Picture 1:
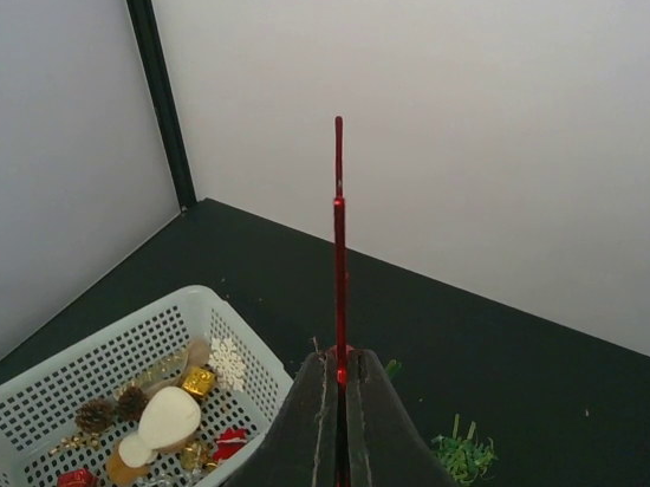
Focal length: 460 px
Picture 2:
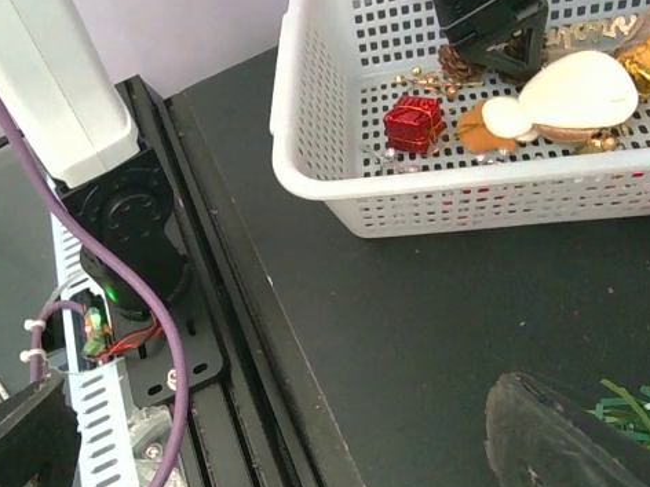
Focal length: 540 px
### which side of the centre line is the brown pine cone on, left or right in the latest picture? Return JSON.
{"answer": "right"}

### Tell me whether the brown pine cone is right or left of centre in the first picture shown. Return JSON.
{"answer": "left"}

